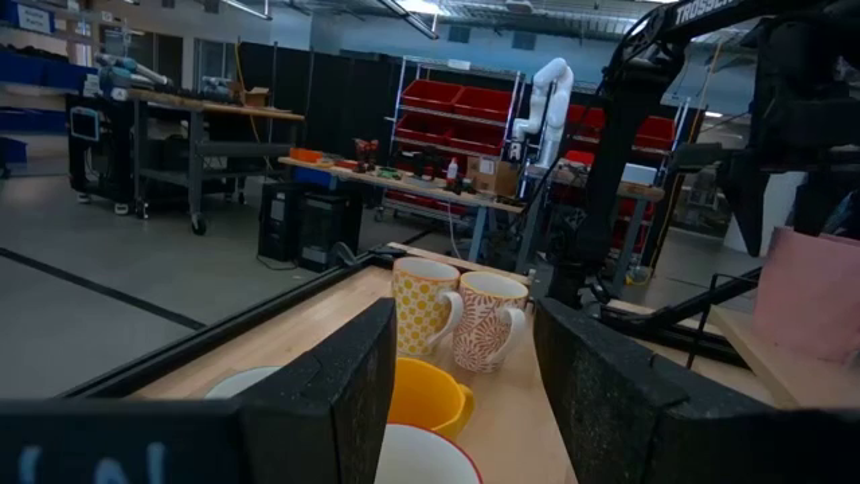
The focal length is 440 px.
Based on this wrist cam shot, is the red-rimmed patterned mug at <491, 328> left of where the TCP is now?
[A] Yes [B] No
B
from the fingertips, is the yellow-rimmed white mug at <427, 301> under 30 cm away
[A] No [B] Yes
A
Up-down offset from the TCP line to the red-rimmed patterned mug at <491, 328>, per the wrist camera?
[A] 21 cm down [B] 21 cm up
A
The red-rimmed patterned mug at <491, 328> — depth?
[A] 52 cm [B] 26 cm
A
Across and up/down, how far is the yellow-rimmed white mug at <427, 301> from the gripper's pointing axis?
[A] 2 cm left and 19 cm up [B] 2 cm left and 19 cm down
B
